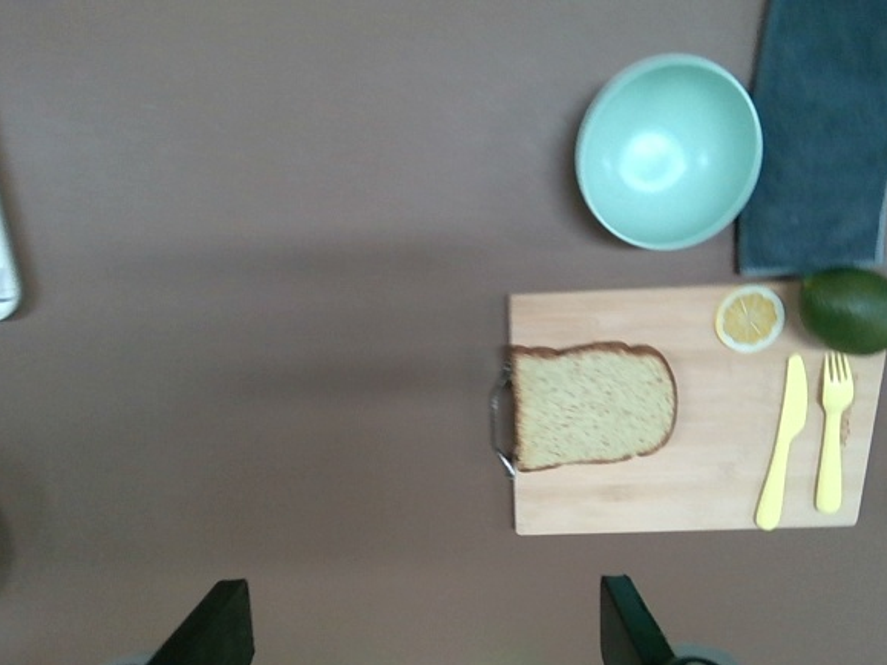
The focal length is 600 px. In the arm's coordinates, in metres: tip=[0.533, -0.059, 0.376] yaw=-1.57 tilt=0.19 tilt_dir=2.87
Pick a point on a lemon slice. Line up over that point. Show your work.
Lemon slice: pixel (749, 317)
Going straight down, the gripper lands at: (470, 310)
Error right in the image ≈ 0.240 m
Error up in the image ≈ -0.005 m
Image right, in the arm's axes = (cos(yaw), sin(yaw)) = (cos(-1.57), sin(-1.57)) = (0.001, -1.000)
Image up, in the arm's axes = (-sin(yaw), cos(yaw)) = (1.000, 0.001)
Move = error right × image right + error up × image up = 0.240 × (0.001, -1.000) + (-0.005) × (1.000, 0.001) = (-0.005, -0.240) m
New position = tip + move = (0.533, -0.059) + (-0.005, -0.240) = (0.528, -0.299) m
Distance to move = √((-0.005)² + (-0.240)²) = 0.240 m
Lined up before moving (within 0.02 m)? 0.240 ≥ 0.02, so no
